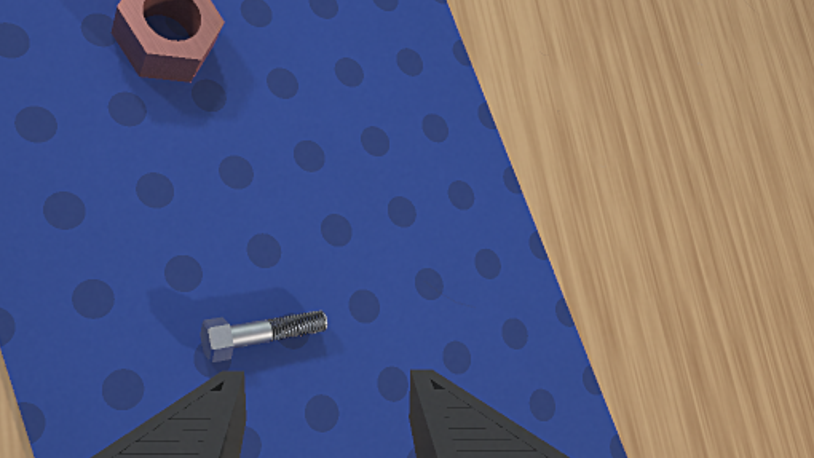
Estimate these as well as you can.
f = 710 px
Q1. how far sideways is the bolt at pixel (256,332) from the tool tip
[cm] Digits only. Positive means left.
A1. 2.4

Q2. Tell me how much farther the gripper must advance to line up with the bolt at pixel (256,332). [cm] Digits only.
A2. 10.7

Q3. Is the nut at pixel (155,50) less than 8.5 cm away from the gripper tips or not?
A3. no

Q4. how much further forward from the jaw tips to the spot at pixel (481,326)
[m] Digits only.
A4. 0.152

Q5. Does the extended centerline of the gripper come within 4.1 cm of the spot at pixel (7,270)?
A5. no

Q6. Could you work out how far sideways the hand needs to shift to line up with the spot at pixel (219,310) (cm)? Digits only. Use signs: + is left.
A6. 3.7

